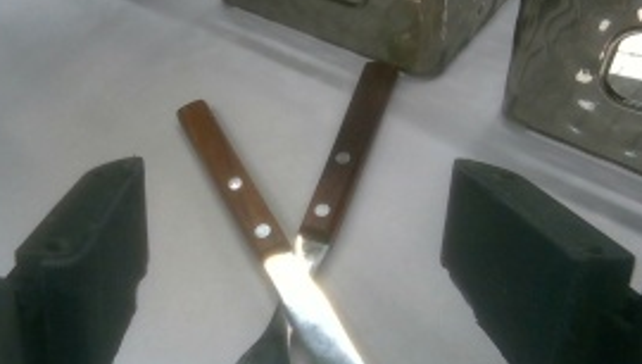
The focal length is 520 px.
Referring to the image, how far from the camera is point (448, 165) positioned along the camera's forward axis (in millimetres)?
221

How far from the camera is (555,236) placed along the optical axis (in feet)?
0.25

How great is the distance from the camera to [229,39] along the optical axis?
11.46 inches

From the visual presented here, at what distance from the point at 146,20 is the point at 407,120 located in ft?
0.60

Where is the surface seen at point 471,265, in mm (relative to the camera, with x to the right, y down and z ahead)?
(26, 15, 97)

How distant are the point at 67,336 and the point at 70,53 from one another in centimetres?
28.6

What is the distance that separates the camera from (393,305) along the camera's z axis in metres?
0.19

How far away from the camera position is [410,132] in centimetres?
23.4

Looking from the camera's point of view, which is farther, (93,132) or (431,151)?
(93,132)

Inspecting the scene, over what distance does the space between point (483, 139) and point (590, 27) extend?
0.06 meters

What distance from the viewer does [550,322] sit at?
0.08 m

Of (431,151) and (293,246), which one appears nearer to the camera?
(293,246)

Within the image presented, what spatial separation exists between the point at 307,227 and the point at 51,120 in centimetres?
16.7

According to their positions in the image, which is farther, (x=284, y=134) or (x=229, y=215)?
(x=284, y=134)

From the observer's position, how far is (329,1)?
0.25 m

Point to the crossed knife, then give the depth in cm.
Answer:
(281, 265), 19.2 cm

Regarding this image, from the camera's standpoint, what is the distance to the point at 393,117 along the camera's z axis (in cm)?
24.0

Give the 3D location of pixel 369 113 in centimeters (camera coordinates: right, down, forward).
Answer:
(2.1, -3.0, 23.1)
